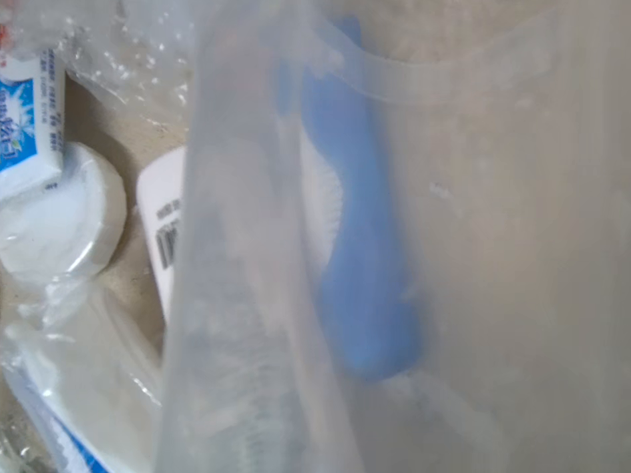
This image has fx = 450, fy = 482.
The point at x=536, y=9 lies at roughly 0.123 m from the camera.
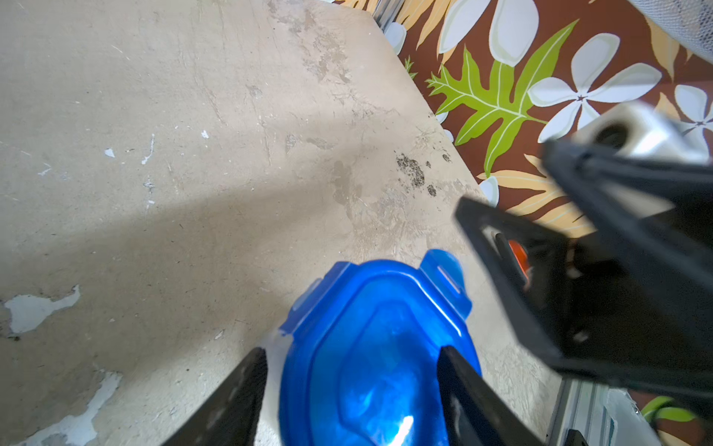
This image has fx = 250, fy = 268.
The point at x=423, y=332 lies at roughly 0.101 m from the camera.
